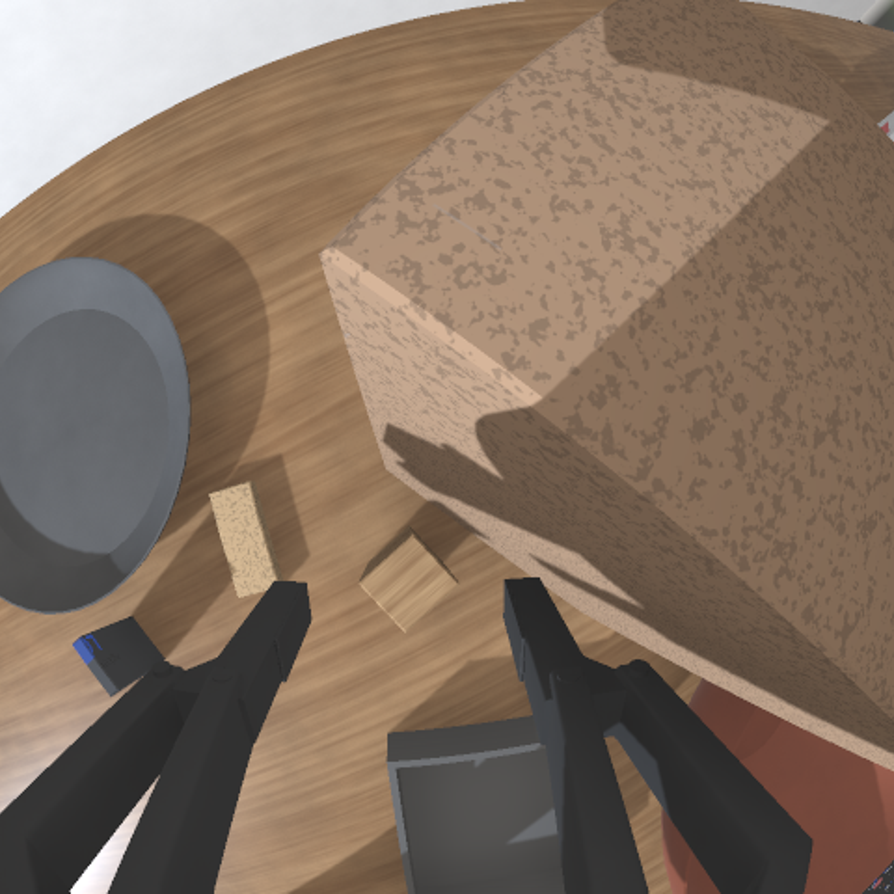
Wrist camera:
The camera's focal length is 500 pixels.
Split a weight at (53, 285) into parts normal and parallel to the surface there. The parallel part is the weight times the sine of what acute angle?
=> 47°.
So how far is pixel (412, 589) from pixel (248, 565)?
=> 10.5 centimeters.
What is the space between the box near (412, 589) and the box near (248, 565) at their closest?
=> 4.8 centimeters.
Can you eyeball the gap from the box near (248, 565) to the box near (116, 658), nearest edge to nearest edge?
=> 6.8 centimeters.
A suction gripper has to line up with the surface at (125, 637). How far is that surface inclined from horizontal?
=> 90°.
